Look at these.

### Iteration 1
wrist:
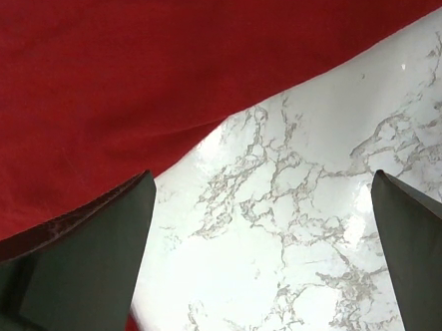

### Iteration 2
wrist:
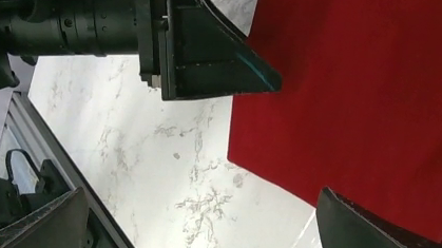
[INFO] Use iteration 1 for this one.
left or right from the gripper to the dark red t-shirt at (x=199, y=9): Left
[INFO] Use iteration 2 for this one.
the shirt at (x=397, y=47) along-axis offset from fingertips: 14.4 cm
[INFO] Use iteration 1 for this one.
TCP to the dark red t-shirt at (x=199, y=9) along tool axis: 8.9 cm
